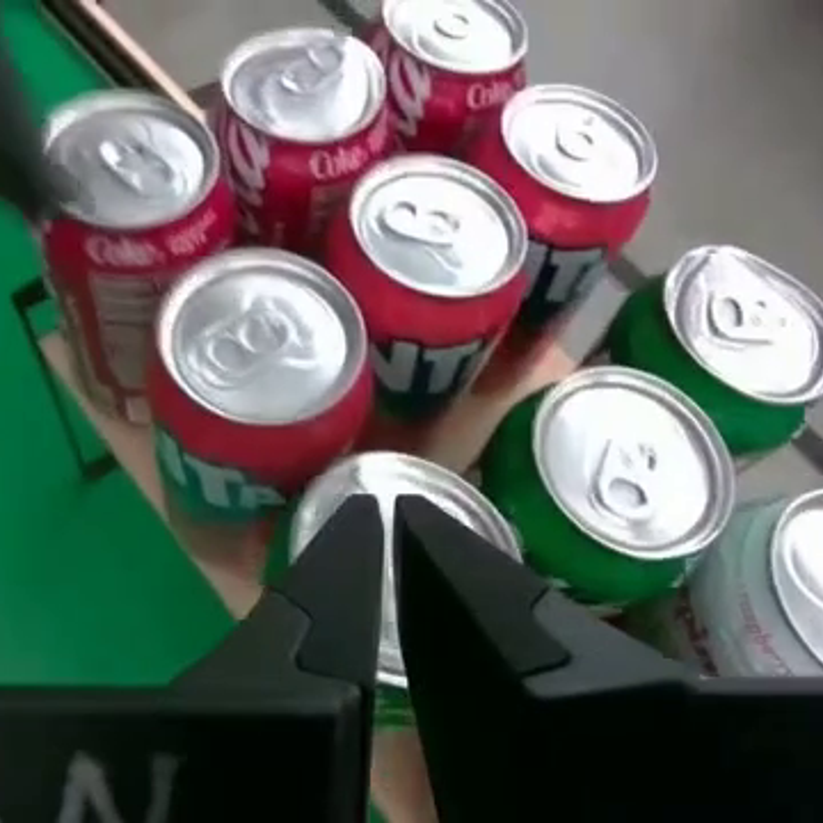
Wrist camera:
Input: Laying a cloth over one half of the frame, right or left, which half leaves the silver lid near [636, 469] uncovered?
Output: left
Input: If this photo were flipped top-to-bottom, on which side of centre would the silver lid be: left or right?
Output: right
